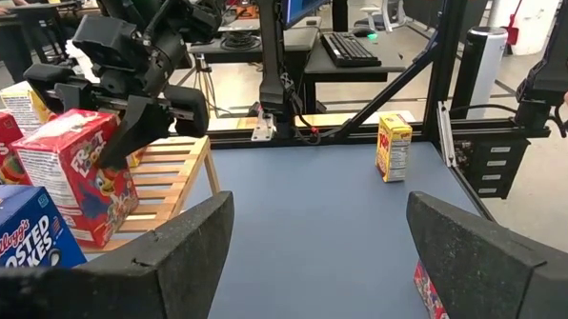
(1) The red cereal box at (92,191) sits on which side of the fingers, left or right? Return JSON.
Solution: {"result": "left"}
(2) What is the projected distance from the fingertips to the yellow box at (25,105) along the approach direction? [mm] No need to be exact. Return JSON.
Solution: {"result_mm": 266}
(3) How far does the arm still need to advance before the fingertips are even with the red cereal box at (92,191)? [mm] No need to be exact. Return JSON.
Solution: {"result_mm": 152}
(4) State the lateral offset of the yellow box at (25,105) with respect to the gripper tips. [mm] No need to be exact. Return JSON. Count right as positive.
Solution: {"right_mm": -333}
